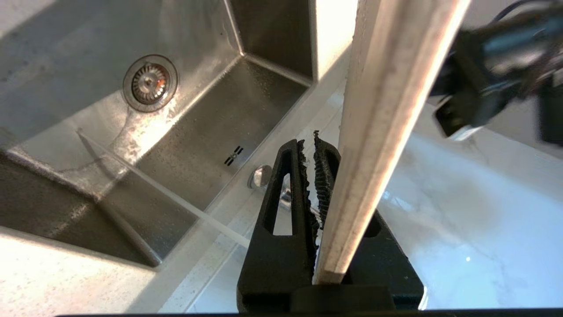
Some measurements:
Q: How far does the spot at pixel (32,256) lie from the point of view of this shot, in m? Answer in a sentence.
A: The distance from the camera to the spot at pixel (32,256) is 0.283 m.
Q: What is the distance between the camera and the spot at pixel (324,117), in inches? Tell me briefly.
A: The spot at pixel (324,117) sits 28.3 in from the camera.
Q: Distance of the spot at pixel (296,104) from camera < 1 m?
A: Yep
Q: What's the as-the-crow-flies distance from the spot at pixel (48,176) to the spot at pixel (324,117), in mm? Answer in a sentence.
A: The 3D distance between the spot at pixel (48,176) and the spot at pixel (324,117) comes to 575 mm.
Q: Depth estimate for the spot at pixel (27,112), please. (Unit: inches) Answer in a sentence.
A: The spot at pixel (27,112) is at a depth of 16.1 in.
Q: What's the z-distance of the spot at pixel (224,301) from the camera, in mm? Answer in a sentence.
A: The spot at pixel (224,301) lies at roughly 555 mm from the camera.
